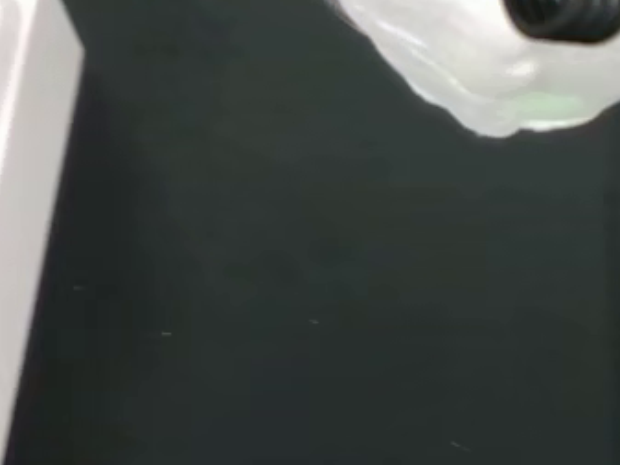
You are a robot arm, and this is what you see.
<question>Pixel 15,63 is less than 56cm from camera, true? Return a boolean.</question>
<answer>True</answer>
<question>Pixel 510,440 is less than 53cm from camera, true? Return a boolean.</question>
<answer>True</answer>
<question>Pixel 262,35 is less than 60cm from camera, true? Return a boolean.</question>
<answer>True</answer>
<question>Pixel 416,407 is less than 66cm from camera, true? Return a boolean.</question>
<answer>True</answer>
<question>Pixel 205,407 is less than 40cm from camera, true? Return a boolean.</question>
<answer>True</answer>
